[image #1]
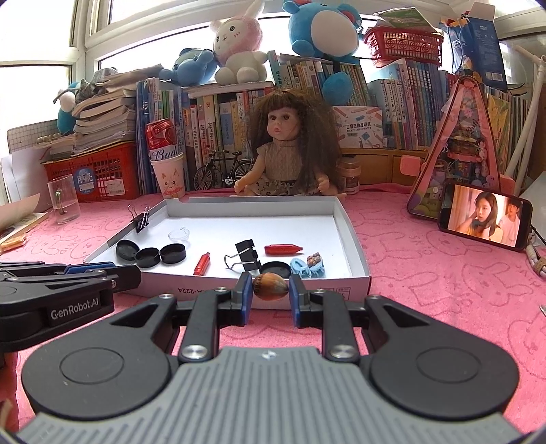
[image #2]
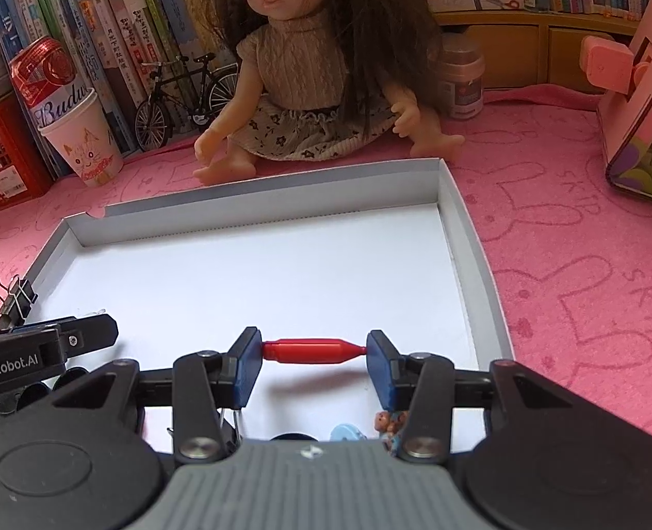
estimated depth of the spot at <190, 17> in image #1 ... 0.604 metres
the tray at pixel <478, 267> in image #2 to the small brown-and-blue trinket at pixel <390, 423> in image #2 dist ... 0.081 metres
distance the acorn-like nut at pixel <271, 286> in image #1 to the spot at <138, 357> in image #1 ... 0.093 metres
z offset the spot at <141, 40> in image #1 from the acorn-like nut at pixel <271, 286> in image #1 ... 0.505 metres
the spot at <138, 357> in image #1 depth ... 0.049 metres
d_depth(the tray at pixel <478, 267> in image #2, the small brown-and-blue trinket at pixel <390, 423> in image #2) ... 0.026 metres
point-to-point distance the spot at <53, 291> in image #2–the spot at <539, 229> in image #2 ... 0.355 metres
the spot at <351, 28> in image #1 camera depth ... 0.507 metres
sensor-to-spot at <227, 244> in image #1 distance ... 0.337 metres
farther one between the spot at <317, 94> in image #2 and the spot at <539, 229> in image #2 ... the spot at <317, 94> in image #2
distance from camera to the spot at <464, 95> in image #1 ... 0.272 metres
